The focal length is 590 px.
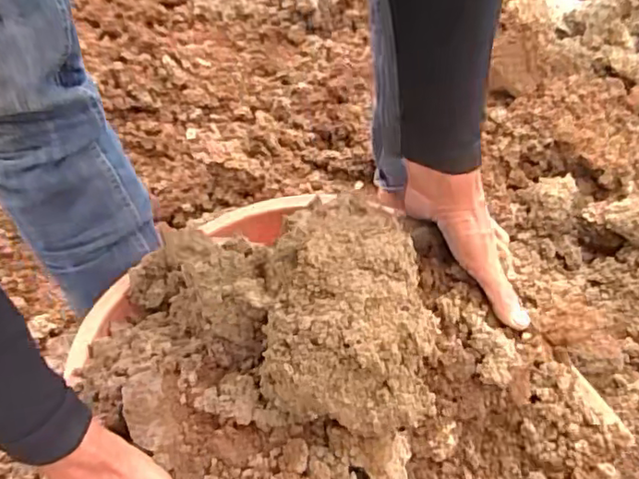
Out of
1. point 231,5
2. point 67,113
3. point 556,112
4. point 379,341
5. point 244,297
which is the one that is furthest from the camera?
point 231,5

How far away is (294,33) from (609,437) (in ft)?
2.956

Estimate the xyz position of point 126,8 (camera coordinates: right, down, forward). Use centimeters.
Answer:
(-34.1, -40.5, 120.2)

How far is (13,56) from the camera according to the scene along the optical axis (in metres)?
0.485

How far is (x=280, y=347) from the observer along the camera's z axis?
398mm

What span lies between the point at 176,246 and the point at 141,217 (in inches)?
4.31

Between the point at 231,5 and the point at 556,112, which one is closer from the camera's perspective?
the point at 556,112

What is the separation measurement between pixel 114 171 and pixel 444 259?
0.315 m

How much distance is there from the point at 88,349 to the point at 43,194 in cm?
14.0

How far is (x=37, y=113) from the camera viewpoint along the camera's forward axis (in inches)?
20.57

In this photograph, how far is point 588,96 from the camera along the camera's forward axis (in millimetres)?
914

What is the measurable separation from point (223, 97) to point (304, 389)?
0.775 m

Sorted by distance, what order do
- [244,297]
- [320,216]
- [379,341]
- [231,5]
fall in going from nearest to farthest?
[379,341]
[244,297]
[320,216]
[231,5]

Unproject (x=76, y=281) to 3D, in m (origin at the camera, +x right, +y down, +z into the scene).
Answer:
(-0.233, 0.046, 0.607)

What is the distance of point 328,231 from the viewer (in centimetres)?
44.0

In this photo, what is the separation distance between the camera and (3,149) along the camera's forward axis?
0.534 meters

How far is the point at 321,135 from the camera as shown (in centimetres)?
96.9

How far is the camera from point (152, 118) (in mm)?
1032

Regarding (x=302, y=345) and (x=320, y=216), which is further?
(x=320, y=216)

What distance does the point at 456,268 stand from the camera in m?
0.497

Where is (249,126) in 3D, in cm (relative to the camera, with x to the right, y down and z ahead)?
(-10.6, -17.3, 101.6)

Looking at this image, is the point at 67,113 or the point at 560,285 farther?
the point at 560,285

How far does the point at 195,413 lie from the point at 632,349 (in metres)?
0.562
